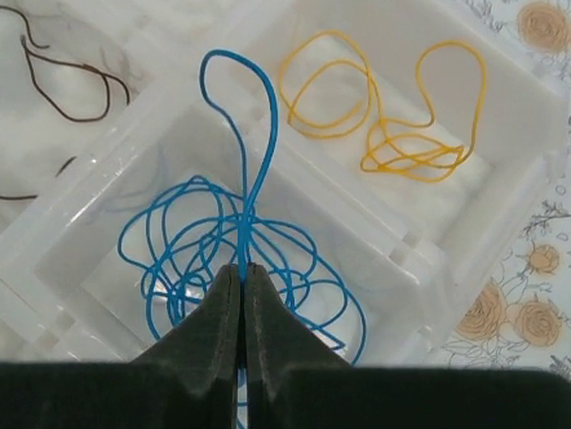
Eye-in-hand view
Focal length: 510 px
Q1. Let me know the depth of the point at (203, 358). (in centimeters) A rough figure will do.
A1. 8 centimeters

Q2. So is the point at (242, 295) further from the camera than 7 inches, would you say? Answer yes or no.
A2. No

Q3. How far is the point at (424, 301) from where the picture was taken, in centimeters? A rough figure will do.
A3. 23 centimeters

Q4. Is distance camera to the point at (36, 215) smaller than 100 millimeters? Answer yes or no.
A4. No

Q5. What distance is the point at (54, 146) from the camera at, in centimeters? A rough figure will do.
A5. 29 centimeters

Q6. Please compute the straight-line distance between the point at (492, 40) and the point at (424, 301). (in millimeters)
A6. 134 millimeters

